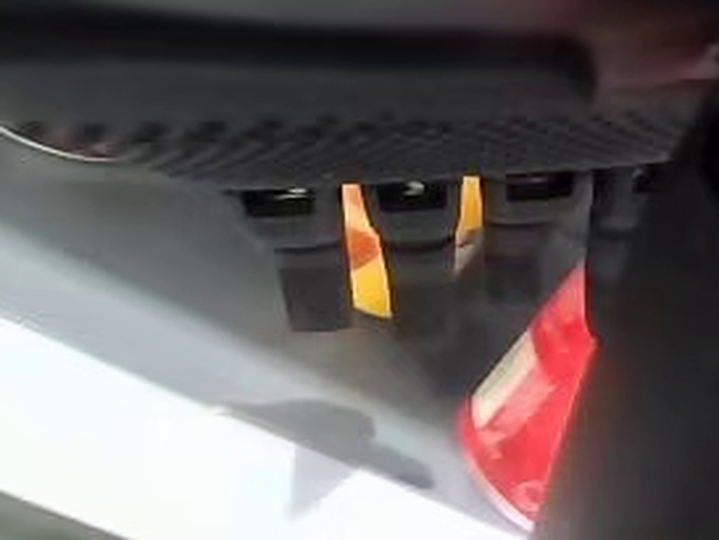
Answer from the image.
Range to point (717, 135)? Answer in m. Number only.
0.060
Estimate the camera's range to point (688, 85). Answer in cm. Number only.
6.5
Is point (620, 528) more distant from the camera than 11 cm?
No
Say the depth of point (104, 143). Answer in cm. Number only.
7.8
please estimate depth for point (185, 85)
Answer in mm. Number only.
66
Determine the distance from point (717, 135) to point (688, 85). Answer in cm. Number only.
0.7
